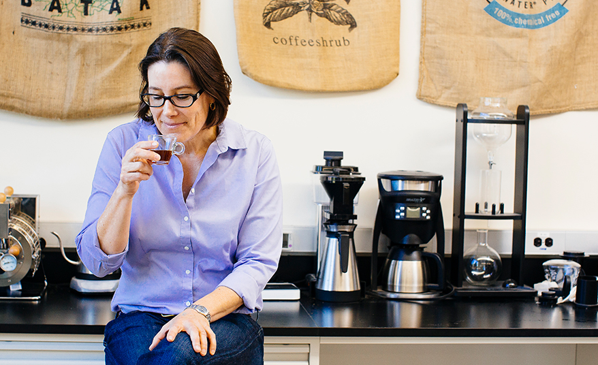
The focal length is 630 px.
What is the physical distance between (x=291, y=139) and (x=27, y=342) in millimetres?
1196

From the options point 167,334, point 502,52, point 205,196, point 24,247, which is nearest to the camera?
point 167,334

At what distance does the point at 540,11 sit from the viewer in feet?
8.31

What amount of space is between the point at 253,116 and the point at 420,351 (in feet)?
3.76

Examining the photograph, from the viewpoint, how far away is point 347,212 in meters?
2.20

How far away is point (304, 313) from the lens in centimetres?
201

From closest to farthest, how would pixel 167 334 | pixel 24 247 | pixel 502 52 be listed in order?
pixel 167 334
pixel 24 247
pixel 502 52

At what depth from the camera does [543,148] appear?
8.53 feet

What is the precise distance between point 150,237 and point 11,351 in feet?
1.89

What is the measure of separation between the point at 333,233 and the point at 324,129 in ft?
1.62

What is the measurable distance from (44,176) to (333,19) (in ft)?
4.13

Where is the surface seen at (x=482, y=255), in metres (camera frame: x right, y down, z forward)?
(0.69, 0.27, 2.38)

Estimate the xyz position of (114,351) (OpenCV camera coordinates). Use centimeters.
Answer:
(-45, 41, 152)

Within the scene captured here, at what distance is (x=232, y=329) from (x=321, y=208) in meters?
0.85

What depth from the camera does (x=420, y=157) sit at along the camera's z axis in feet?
8.36

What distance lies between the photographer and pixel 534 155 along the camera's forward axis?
2604 millimetres

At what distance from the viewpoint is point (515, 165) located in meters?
2.45

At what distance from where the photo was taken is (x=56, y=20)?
2.32 metres

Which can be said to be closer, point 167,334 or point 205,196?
point 167,334

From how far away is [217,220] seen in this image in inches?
66.3

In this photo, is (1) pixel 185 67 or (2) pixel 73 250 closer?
(1) pixel 185 67

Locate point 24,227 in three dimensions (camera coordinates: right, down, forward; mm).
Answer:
(-930, 151, 2109)
